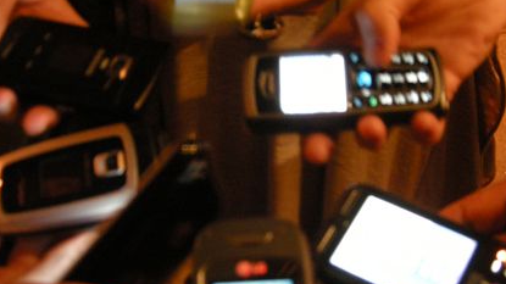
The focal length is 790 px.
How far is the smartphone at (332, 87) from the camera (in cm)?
43.7
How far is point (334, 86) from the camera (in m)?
0.428
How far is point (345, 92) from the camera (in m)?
0.428
